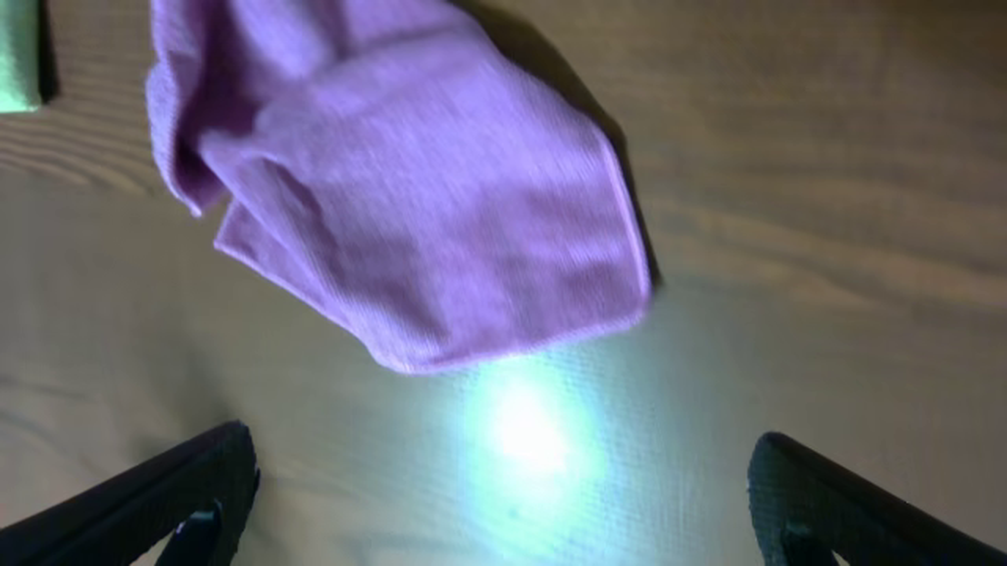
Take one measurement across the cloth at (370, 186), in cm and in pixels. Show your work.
Physical span ~ 22.3 cm
Edge pixels: (169, 186), (623, 186)
Apparent span = 623 - 169 = 454 px
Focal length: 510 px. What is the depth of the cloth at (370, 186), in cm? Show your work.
Depth = focal length * physical span / apparent span = 510 * 22.3 / 454 = 25.1 cm
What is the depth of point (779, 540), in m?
0.086
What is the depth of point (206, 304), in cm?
35.8
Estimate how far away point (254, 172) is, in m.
0.254
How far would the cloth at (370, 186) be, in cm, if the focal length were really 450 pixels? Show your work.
Depth = focal length * physical span / apparent span = 450 * 22.3 / 454 = 22.1 cm
